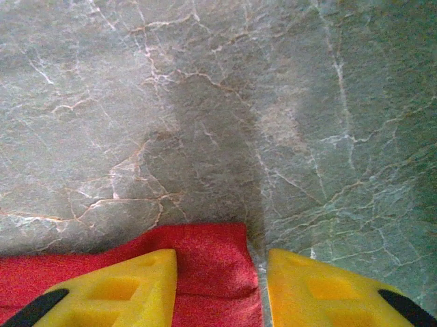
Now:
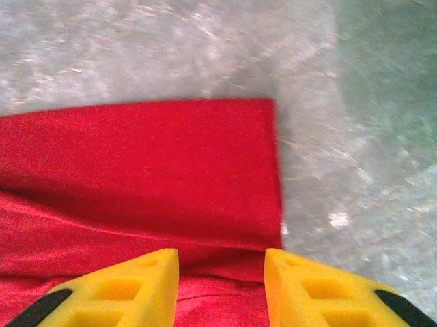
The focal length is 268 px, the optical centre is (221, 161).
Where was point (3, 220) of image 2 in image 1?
out of view
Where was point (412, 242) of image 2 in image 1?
out of view
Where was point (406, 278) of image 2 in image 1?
out of view
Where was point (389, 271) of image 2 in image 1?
out of view
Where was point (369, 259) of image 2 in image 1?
out of view
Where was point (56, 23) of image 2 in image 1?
out of view
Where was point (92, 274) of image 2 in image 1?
on the gripper
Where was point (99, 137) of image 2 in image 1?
out of view
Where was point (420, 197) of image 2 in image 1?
out of view
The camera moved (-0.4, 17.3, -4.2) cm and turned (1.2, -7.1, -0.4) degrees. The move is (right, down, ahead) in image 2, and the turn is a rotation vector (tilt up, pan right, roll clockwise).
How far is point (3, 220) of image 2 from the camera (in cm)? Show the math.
Same point in image 1: out of view, so can't triangulate
Estimated depth: about 21.1 cm
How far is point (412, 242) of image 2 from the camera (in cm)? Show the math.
Same point in image 1: out of view, so can't triangulate
Estimated depth: about 18.1 cm
